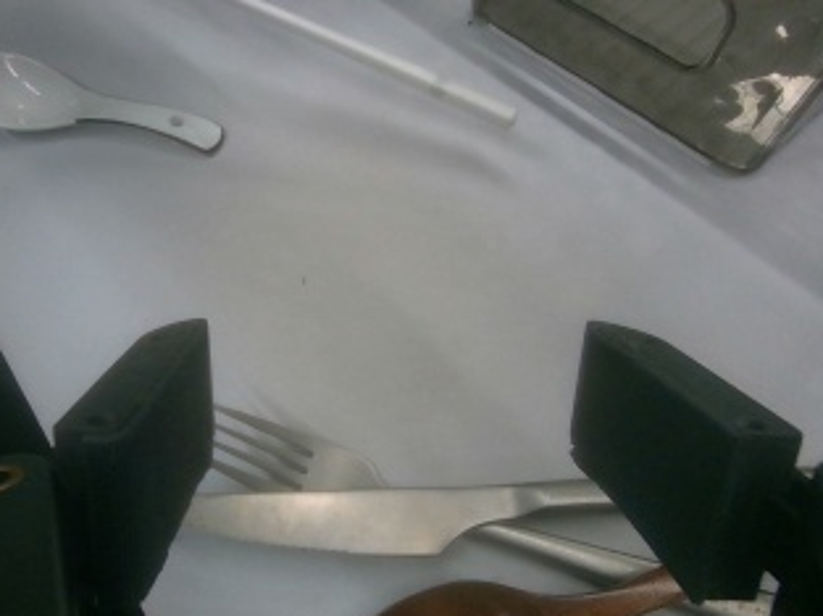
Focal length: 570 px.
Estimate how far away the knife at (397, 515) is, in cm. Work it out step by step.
Physical size ~ 1.8 cm
Opposite edges: (397, 490), (399, 553)
Size in the image = sqrt((399 - 397)**2 + (553 - 490)**2) = 63 px
Distance from the camera = focal length * physical size / size in the image = 570 * 1.8 / 63 = 16.3 cm
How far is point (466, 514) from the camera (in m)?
0.173
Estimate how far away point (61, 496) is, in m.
0.064
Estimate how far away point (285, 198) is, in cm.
24.5
